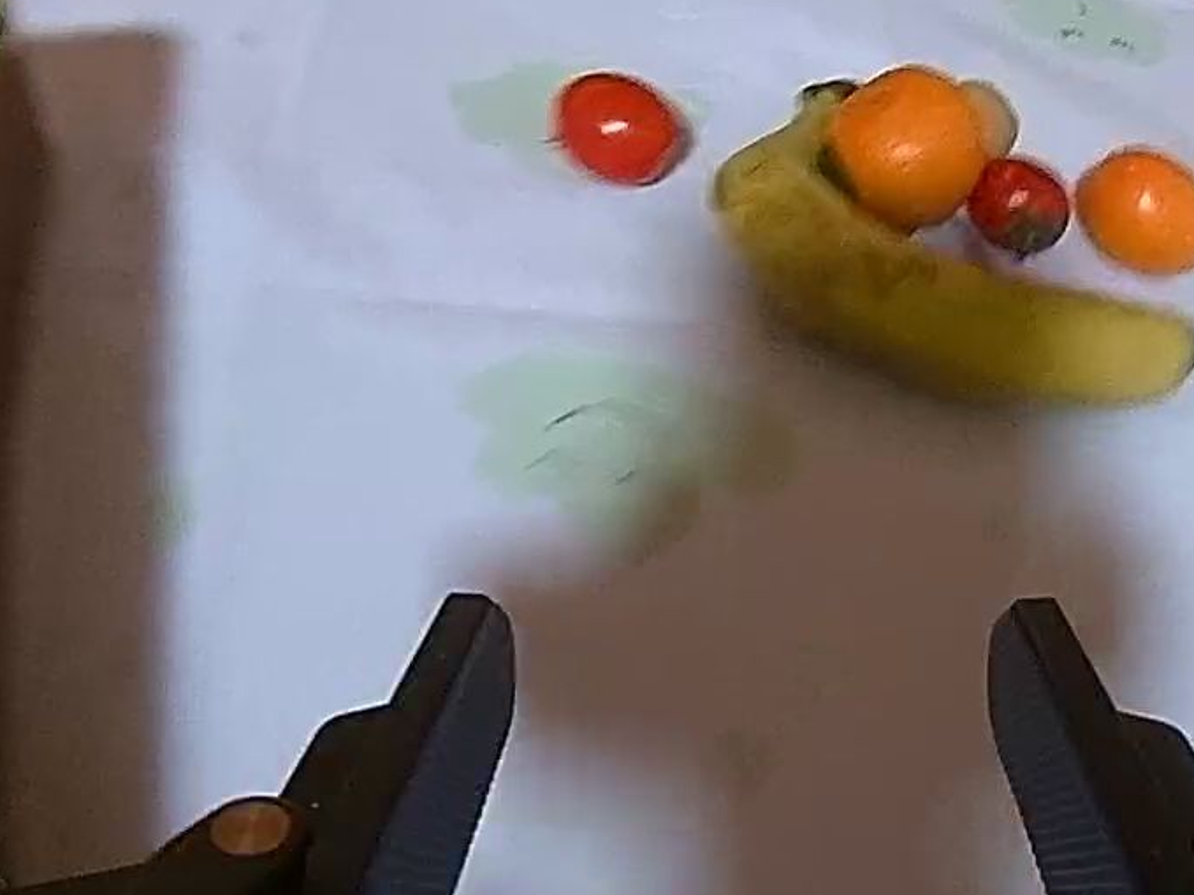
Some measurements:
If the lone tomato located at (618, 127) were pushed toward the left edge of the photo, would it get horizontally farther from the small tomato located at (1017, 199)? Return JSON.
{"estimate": "yes"}
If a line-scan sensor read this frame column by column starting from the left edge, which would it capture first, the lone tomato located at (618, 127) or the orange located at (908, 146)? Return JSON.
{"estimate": "the lone tomato"}
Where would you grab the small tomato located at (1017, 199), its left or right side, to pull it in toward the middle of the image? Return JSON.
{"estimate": "left"}
